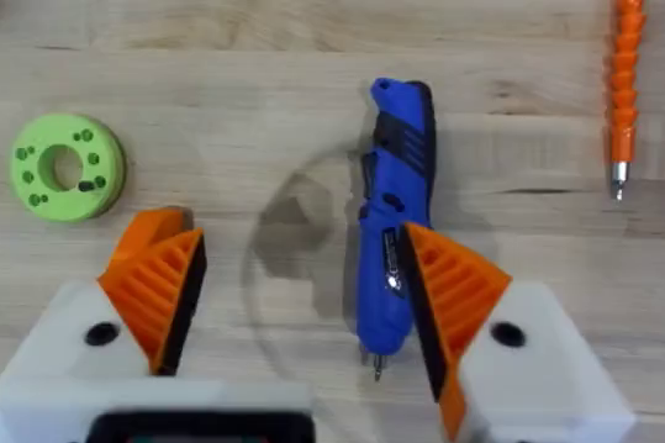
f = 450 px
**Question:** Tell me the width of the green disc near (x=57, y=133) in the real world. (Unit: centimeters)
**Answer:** 9.2 centimeters

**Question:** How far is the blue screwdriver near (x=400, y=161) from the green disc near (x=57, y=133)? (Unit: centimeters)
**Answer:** Just about 27.1 centimeters.

